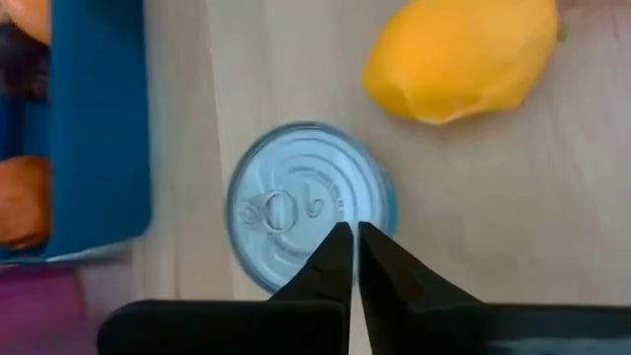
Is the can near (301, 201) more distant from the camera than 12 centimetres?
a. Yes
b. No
a
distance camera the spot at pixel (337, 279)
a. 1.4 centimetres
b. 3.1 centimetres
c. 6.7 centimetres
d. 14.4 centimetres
c
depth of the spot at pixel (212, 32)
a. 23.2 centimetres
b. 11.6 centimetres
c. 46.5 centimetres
a
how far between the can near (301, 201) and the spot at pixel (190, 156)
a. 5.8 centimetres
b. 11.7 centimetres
b
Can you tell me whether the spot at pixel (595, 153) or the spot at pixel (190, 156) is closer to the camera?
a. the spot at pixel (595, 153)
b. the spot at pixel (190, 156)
a
